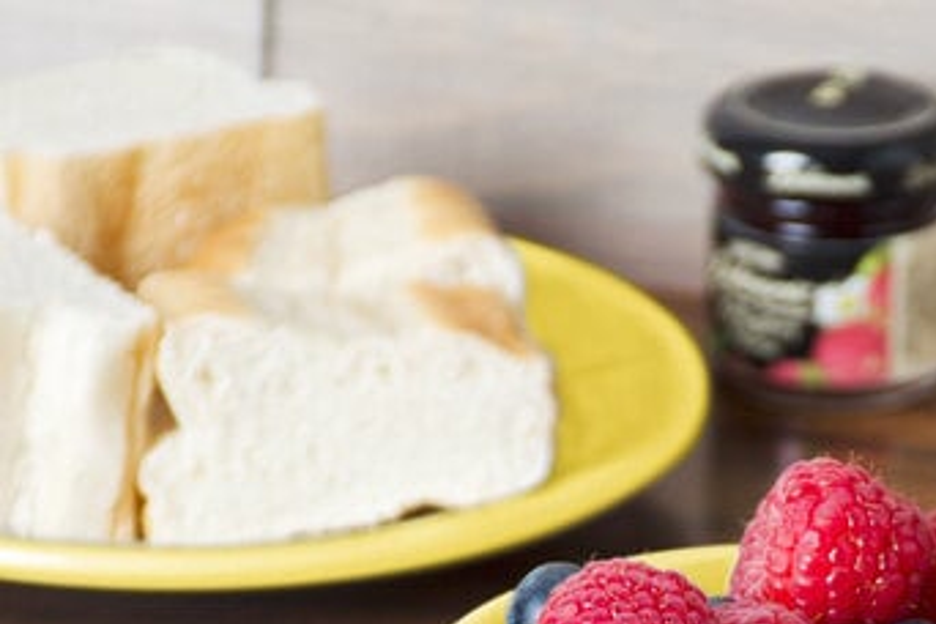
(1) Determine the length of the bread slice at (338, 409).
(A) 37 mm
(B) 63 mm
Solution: (B)
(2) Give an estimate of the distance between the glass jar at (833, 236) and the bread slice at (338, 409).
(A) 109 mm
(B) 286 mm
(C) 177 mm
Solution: (A)
